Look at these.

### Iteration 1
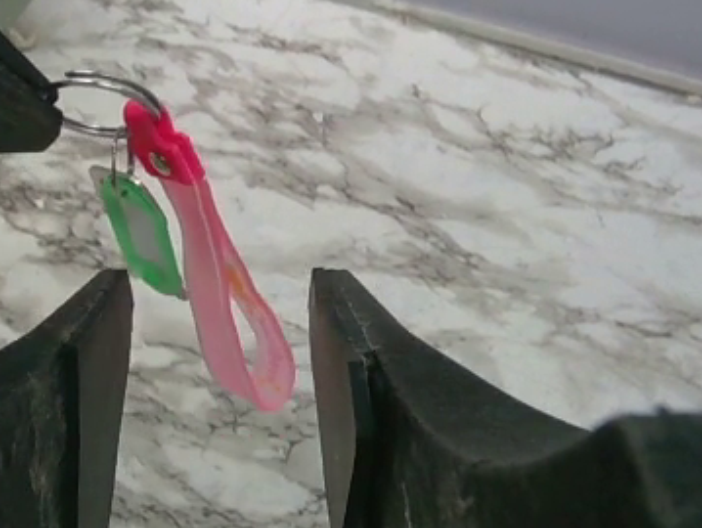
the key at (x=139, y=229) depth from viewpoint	20.4 centimetres
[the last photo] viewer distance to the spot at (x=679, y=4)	60.4 centimetres

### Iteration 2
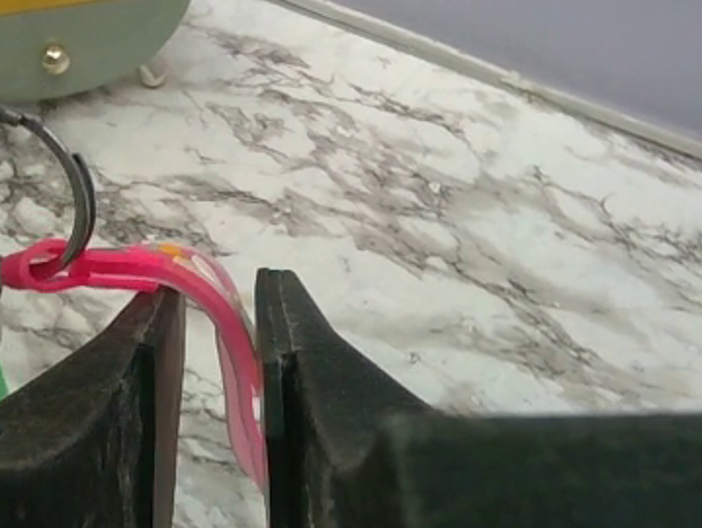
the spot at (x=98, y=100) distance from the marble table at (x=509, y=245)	33.3 centimetres
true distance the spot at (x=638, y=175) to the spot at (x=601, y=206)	5.3 centimetres

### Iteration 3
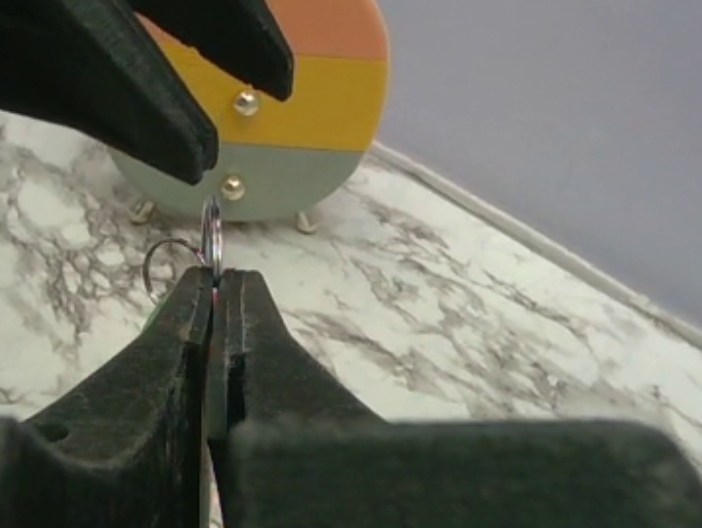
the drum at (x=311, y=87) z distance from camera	59.8 centimetres

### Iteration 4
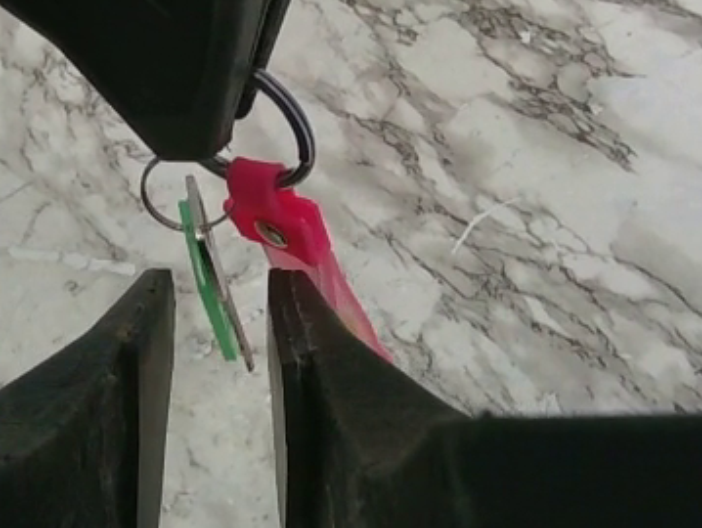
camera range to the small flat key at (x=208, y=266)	15.7 centimetres
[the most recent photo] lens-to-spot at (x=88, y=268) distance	32.7 centimetres
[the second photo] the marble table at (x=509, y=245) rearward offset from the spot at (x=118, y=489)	45.9 centimetres
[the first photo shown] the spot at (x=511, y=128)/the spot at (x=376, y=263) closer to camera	the spot at (x=376, y=263)
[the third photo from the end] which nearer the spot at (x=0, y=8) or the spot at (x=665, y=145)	the spot at (x=0, y=8)
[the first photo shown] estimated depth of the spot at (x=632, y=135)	57.7 centimetres
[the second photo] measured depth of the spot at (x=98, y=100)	59.0 centimetres
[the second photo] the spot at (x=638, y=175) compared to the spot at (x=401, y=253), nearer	the spot at (x=401, y=253)
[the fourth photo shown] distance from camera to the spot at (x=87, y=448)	7.0 centimetres
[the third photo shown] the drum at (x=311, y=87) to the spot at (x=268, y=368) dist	52.7 centimetres
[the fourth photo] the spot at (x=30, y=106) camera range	37.9 centimetres
